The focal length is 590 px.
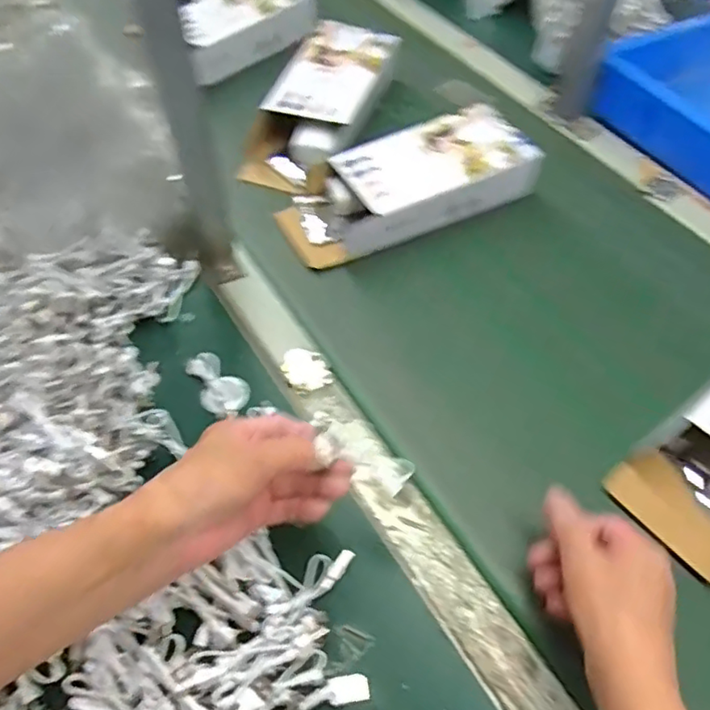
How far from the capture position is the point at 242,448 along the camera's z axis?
0.339 meters

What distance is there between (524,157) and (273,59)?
391mm

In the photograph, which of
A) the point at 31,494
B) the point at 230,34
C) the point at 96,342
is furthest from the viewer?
the point at 230,34

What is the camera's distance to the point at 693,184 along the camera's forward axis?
63.0 centimetres

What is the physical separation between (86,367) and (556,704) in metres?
0.387

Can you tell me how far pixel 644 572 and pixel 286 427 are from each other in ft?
0.746

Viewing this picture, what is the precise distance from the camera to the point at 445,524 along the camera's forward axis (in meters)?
0.434

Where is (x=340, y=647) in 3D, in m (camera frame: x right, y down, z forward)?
(-0.009, 0.188, 0.380)

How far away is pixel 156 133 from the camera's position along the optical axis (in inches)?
19.97

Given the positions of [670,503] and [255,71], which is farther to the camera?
[255,71]

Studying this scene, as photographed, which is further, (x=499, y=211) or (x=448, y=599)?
(x=499, y=211)

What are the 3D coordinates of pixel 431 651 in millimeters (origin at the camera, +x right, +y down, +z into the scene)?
(49, 191, 381)

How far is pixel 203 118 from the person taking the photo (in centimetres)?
76.9

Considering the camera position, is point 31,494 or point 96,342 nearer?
point 31,494

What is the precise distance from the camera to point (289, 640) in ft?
1.222

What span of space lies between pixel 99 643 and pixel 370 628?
0.168 metres

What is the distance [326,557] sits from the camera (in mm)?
403

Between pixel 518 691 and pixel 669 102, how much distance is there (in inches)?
23.62

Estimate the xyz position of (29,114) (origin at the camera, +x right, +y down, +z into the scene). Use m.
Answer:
(-0.269, -0.198, 0.489)

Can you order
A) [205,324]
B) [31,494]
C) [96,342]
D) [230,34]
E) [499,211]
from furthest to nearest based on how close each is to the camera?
[230,34] → [499,211] → [205,324] → [96,342] → [31,494]

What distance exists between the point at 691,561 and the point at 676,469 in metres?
0.072

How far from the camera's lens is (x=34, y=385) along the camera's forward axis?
1.367ft

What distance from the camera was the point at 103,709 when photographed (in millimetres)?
343
